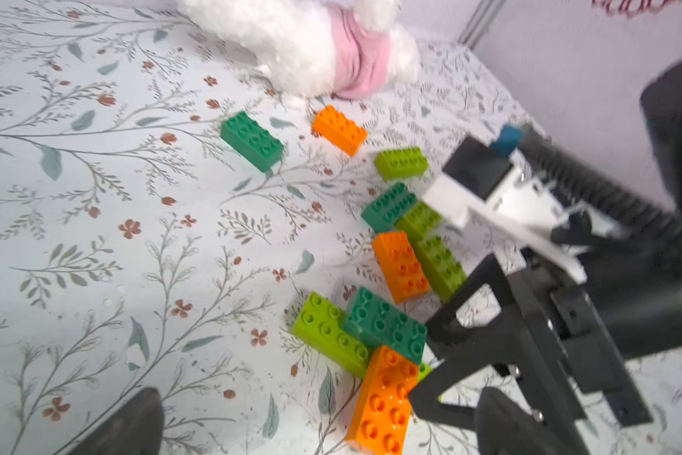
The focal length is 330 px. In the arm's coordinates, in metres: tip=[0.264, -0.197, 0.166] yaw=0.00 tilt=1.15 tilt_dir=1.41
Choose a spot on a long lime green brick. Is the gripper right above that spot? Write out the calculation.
Long lime green brick: pixel (315, 327)
Spot straight below the gripper: (242, 450)
Error right in the image: about 0.042 m
Error up in the image: about 0.075 m
Image right, in the arm's axes = (cos(yaw), sin(yaw)) = (cos(0.00), sin(0.00)) = (1.000, 0.000)
Image up, in the arm's axes = (-sin(yaw), cos(yaw)) = (0.000, 1.000)
Move = error right * image right + error up * image up = 0.042 * (1.000, 0.000) + 0.075 * (0.000, 1.000) = (0.042, 0.075) m
New position = tip + move = (0.264, -0.197) + (0.042, 0.075) = (0.306, -0.122) m
Distance to move = sqrt(0.042^2 + 0.075^2) = 0.086 m
Lined up (within 0.02 m)? 0.086 >= 0.02, so no
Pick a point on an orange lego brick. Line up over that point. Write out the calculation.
Orange lego brick: pixel (384, 409)
Spot straight below the gripper: (242, 450)
Error right in the image: about 0.089 m
Error up in the image: about 0.022 m
Image right, in the arm's axes = (cos(yaw), sin(yaw)) = (cos(0.00), sin(0.00)) = (1.000, 0.000)
Image up, in the arm's axes = (-sin(yaw), cos(yaw)) = (0.000, 1.000)
Move = error right * image right + error up * image up = 0.089 * (1.000, 0.000) + 0.022 * (0.000, 1.000) = (0.089, 0.022) m
New position = tip + move = (0.264, -0.197) + (0.089, 0.022) = (0.353, -0.175) m
Distance to move = sqrt(0.089^2 + 0.022^2) = 0.092 m
Lined up already (within 0.02 m)? 0.092 >= 0.02, so no
